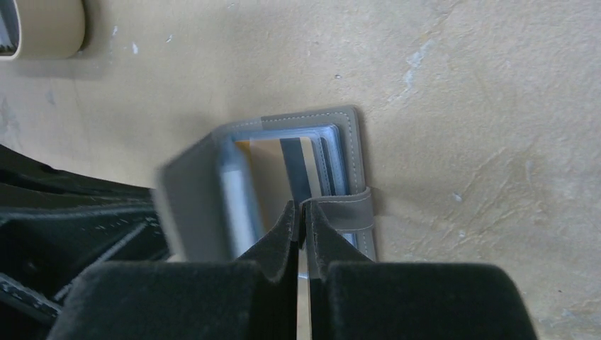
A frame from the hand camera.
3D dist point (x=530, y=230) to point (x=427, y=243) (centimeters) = 4.5
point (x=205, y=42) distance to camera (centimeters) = 18.0
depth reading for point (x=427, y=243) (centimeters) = 15.7
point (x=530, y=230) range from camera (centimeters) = 13.1
